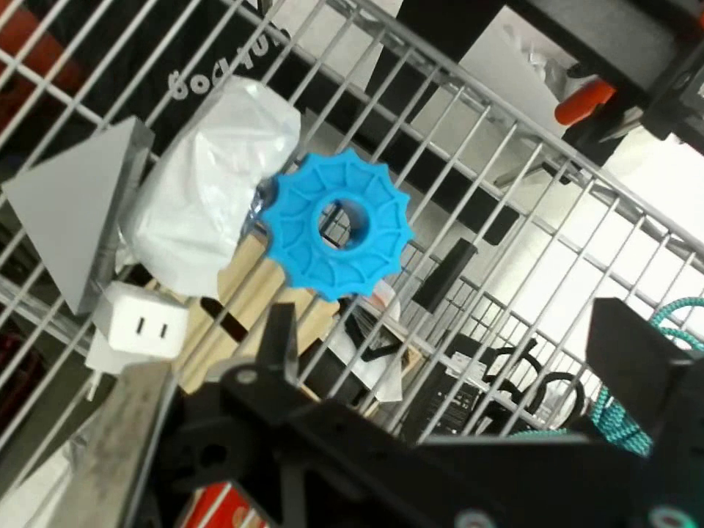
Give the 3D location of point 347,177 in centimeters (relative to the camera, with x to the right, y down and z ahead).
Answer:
(-0.2, -4.6, 28.6)

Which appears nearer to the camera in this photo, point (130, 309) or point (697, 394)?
point (697, 394)

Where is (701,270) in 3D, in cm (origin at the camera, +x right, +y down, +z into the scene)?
(23.5, 0.5, 36.3)

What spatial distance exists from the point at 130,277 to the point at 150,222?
58 mm

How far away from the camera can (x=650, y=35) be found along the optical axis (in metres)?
0.310

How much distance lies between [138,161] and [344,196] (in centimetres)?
11.5

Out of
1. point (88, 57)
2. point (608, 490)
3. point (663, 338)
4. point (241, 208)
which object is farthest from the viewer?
point (88, 57)

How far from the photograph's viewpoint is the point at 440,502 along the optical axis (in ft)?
0.240

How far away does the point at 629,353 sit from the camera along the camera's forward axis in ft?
0.458

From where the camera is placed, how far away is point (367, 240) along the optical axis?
288 mm

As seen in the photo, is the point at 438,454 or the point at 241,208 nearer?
the point at 438,454

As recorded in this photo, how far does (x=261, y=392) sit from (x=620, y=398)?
98mm

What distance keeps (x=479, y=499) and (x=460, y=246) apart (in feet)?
0.885

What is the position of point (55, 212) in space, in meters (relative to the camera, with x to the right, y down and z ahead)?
(-0.146, -0.026, 0.265)

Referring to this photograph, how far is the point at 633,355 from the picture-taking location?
138 mm

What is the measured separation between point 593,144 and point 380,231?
0.510 ft

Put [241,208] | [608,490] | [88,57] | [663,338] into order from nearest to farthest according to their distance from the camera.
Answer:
[608,490] → [663,338] → [241,208] → [88,57]

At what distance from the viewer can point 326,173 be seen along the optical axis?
0.284 metres

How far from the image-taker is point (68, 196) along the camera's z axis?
0.267 meters

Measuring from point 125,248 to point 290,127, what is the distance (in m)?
0.113

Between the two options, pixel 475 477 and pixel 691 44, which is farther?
pixel 691 44

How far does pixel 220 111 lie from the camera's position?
0.860 ft

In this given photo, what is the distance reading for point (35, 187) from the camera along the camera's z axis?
26.7 centimetres
